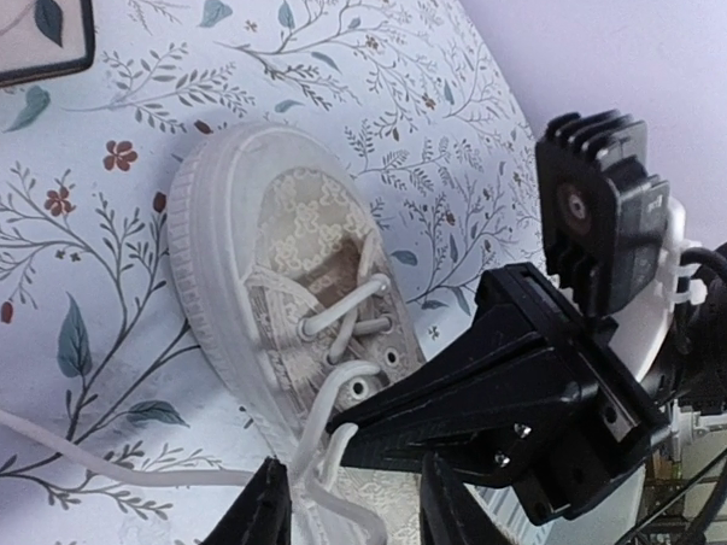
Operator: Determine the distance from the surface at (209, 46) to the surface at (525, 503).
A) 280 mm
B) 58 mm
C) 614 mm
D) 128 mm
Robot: A
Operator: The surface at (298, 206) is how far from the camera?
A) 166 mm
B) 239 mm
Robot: A
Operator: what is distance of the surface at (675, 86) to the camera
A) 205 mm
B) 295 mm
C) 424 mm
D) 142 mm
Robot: C
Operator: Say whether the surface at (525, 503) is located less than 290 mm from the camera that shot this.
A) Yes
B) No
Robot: A
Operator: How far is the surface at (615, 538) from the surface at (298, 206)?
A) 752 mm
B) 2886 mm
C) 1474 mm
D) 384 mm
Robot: A
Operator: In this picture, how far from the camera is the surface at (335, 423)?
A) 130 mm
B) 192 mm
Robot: A
